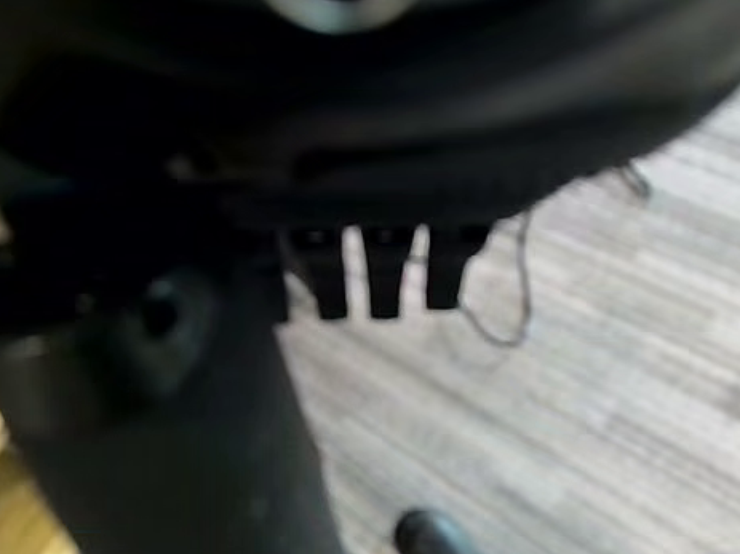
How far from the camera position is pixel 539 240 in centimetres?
60.1

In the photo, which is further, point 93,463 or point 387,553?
point 387,553

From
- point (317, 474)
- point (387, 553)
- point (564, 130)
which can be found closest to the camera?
point (564, 130)

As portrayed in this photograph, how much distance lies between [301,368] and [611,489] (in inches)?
15.00

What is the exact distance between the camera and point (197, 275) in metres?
0.077

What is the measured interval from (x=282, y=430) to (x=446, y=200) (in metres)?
0.053

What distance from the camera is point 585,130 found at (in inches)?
2.61

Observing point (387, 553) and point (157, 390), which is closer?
point (157, 390)

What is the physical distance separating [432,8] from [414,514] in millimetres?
535

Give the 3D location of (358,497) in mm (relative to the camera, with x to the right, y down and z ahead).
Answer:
(-13, 255, 534)

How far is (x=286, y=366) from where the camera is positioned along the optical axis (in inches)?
3.77

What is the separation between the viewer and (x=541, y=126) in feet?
0.203

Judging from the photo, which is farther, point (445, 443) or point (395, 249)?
point (445, 443)

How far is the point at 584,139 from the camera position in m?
0.067

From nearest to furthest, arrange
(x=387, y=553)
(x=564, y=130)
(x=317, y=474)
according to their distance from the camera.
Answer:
(x=564, y=130)
(x=317, y=474)
(x=387, y=553)

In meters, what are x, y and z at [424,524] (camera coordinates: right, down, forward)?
(0.058, 0.263, 0.487)

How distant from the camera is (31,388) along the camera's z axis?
0.218ft

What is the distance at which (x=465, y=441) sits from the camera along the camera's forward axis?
52.7 centimetres

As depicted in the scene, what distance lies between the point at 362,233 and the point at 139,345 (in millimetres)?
54

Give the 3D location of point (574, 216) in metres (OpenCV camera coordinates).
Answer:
(0.255, -0.074, 0.602)

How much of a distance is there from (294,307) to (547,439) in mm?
357

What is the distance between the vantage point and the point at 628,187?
1.966 feet
